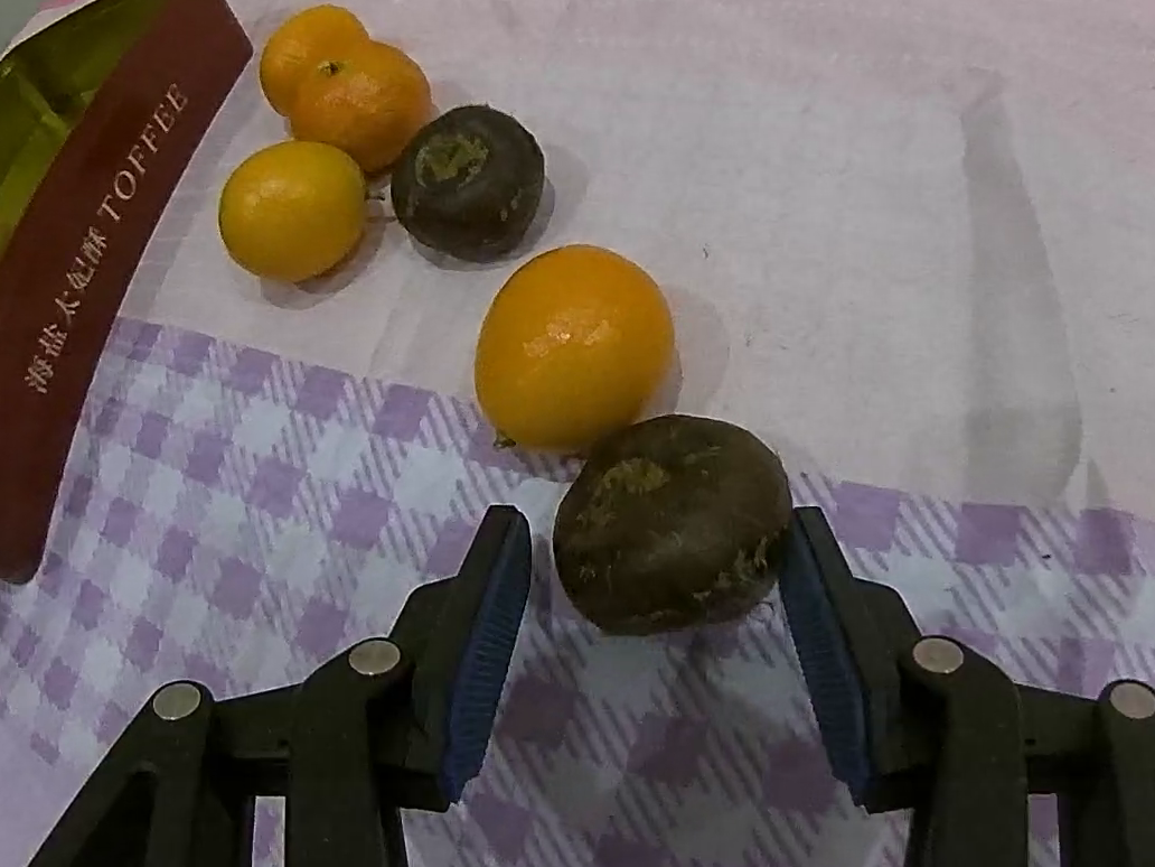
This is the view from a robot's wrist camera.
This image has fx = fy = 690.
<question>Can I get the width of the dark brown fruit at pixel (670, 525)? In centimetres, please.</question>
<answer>My estimate is 4 centimetres.</answer>
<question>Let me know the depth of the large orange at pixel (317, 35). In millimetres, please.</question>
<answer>Depth: 177 millimetres.</answer>
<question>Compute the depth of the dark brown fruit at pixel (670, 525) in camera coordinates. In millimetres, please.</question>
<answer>Looks like 94 millimetres.</answer>
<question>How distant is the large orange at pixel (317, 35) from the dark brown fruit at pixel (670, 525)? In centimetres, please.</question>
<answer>Roughly 18 centimetres in a straight line.</answer>
